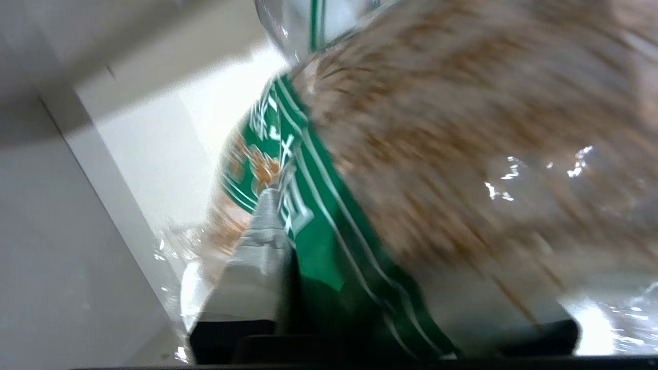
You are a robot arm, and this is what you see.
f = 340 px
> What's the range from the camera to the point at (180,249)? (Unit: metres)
Approx. 0.319 metres
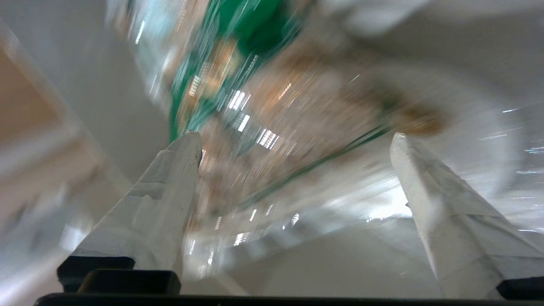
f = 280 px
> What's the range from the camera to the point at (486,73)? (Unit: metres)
Approx. 0.147 metres
